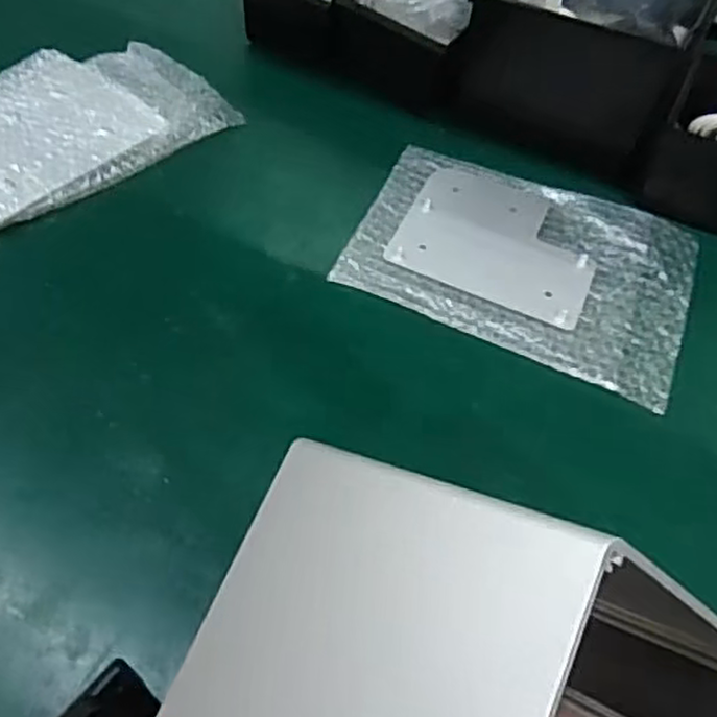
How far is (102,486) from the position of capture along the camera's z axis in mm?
409

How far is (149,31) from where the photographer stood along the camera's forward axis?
700mm

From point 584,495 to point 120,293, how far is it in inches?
12.33

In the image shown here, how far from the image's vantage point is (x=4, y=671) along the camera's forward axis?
1.152ft

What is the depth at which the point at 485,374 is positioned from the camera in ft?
1.534

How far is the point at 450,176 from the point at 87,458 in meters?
0.337

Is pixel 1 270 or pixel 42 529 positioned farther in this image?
pixel 1 270

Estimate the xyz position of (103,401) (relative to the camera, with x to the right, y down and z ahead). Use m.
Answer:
(-0.156, 0.026, 0.433)

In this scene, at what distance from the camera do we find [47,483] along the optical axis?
0.407 m

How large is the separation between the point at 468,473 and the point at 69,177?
1.179ft

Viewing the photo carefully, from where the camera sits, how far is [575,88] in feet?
1.903

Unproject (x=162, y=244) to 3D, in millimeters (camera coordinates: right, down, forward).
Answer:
(-144, -84, 514)

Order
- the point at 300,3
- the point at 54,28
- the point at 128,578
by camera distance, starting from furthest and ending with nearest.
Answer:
the point at 54,28, the point at 300,3, the point at 128,578

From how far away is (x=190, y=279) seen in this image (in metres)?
0.495

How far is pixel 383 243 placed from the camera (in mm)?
521

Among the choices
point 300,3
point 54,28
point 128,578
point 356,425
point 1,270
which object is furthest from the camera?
point 54,28

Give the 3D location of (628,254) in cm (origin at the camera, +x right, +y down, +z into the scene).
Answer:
(18.6, -7.5, 53.0)

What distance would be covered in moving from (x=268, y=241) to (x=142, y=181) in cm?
11.6

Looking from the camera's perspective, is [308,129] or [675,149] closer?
[675,149]

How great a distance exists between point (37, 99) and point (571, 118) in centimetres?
44.2

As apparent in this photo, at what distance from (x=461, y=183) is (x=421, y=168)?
34mm

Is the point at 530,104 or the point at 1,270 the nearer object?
the point at 1,270

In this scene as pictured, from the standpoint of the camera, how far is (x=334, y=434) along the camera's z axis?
17.26 inches
